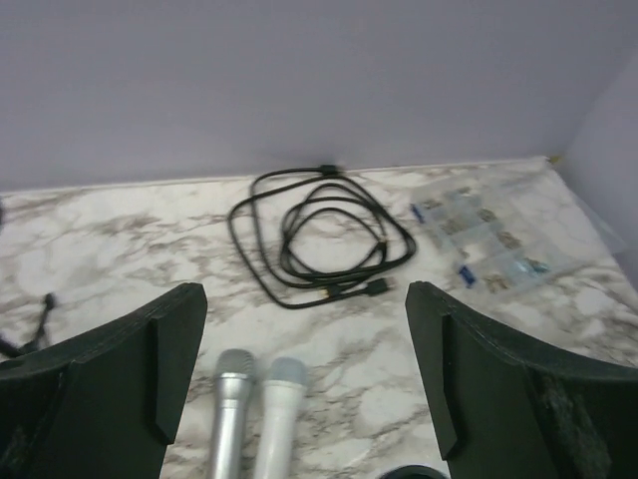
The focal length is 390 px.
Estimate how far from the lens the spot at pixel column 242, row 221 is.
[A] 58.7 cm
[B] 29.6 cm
A
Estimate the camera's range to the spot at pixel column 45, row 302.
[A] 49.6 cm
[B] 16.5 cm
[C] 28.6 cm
A
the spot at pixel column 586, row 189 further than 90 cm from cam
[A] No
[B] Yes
A
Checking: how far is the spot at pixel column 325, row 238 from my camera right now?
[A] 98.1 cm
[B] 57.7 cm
B
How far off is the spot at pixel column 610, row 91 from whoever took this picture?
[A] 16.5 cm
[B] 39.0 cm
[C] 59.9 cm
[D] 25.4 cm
C
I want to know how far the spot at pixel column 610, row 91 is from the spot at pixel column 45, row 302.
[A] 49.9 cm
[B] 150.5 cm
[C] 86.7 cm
C
